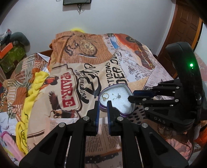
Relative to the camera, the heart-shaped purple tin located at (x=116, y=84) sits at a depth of 23.3cm.
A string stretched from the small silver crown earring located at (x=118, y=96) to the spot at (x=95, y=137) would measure 12.7cm.
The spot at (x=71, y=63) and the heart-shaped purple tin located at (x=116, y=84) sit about 28.1cm from each other.
